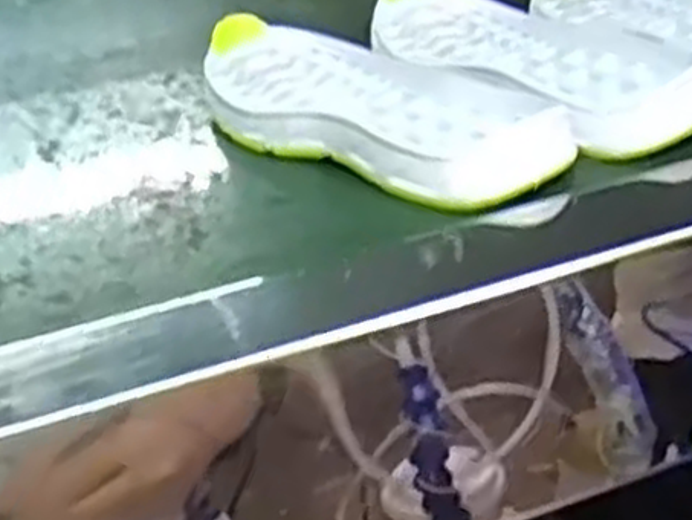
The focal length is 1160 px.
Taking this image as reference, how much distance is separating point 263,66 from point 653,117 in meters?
0.174

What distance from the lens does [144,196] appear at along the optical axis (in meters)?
0.425

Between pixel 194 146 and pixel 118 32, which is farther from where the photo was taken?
pixel 118 32

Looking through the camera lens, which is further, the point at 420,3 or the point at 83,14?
the point at 83,14

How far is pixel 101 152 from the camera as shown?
18.48 inches

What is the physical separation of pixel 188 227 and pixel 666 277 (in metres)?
0.544

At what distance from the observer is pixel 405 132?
0.423 m

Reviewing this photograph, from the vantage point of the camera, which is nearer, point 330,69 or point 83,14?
point 330,69

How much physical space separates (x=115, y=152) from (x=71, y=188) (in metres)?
0.034

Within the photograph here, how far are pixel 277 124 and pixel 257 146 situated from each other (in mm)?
16

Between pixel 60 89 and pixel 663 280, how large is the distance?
49.8cm

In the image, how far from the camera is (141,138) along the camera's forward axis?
0.479m

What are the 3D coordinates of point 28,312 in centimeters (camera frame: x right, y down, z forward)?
(-9.8, 1.6, 36.1)

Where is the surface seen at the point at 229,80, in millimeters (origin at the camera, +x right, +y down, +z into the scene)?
(-50, -77, 498)

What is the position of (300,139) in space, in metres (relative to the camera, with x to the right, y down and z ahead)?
(-0.017, -0.045, 0.435)

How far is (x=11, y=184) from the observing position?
44.6cm

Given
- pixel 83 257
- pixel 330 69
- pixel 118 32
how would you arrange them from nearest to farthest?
pixel 83 257
pixel 330 69
pixel 118 32

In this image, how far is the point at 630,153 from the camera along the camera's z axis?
41.3cm

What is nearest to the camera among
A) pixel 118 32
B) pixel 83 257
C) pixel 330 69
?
pixel 83 257

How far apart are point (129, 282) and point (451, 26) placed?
236 millimetres

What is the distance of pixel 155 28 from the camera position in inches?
24.13

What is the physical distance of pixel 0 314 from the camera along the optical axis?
0.360 m

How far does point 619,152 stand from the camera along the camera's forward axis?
1.353 feet
